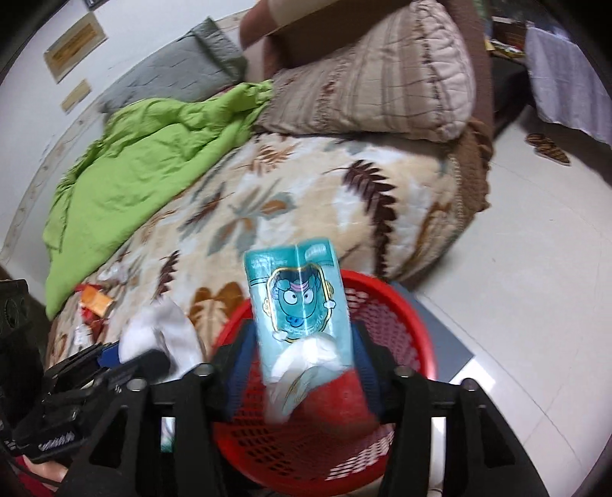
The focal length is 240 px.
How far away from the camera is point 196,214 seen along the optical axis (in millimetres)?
475

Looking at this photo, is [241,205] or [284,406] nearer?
[284,406]

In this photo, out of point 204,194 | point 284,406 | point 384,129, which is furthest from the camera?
point 204,194

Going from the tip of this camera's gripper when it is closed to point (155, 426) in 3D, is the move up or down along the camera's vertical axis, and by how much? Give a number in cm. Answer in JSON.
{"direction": "down", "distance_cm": 1.9}

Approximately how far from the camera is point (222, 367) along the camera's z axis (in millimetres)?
78

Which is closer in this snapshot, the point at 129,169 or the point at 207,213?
the point at 207,213

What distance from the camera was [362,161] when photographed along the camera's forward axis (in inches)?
13.01

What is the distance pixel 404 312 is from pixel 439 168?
259mm

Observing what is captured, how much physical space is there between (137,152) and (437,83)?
921 mm

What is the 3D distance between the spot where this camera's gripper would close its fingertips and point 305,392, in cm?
3.7

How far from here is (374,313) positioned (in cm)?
21.1

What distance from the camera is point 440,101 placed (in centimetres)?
22.9

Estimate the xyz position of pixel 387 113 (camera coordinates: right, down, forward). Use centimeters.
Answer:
(13.2, -23.2, 28.9)

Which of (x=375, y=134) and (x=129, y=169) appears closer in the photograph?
(x=375, y=134)

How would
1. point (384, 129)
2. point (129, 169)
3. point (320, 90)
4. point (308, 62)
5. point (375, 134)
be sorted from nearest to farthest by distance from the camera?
point (384, 129)
point (375, 134)
point (320, 90)
point (308, 62)
point (129, 169)

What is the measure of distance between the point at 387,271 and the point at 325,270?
244 mm

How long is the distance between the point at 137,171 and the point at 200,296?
26.95 inches

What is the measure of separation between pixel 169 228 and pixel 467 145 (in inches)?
25.36

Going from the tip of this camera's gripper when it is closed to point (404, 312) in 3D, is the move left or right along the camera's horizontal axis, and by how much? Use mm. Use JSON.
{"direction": "right", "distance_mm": 82}

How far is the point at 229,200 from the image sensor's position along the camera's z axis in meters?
0.44

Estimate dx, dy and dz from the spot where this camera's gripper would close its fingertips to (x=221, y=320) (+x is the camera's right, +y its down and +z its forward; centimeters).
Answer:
(-10.0, 3.2, 14.3)

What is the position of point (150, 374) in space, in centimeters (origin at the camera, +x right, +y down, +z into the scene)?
(-9.0, 6.6, 10.8)

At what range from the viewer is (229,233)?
353 mm

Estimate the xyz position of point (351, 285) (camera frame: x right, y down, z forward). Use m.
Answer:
(0.047, 0.020, 0.220)

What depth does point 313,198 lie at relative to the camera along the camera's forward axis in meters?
0.32

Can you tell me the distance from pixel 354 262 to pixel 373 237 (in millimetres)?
42

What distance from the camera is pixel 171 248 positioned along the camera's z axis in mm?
422
